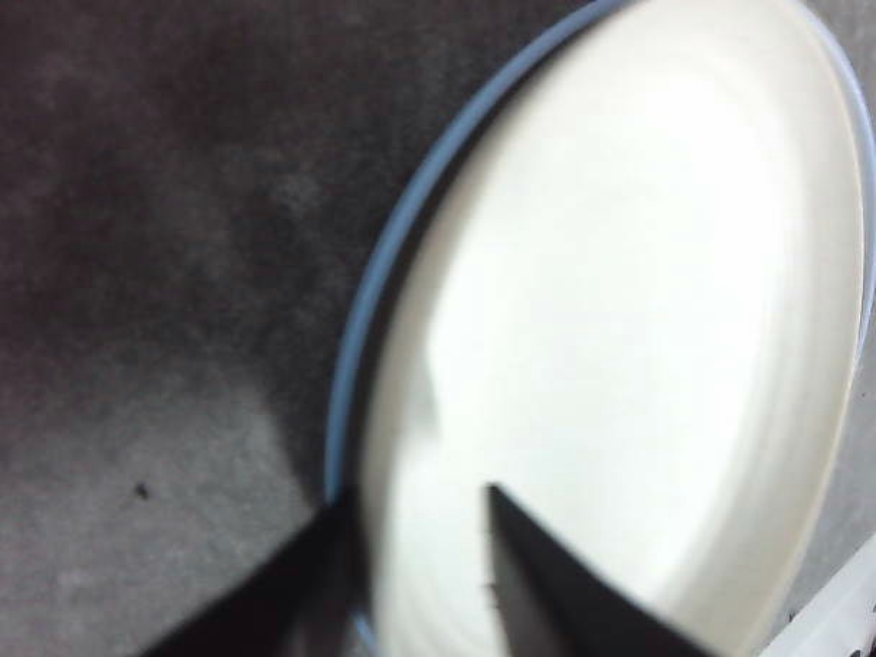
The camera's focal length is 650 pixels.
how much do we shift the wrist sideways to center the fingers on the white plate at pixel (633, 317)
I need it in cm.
right: 5.6
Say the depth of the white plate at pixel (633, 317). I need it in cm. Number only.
18.0
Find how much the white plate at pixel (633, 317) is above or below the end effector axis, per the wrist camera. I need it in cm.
up: 1.5
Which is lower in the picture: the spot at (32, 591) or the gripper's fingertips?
the spot at (32, 591)
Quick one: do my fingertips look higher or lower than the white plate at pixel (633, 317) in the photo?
lower
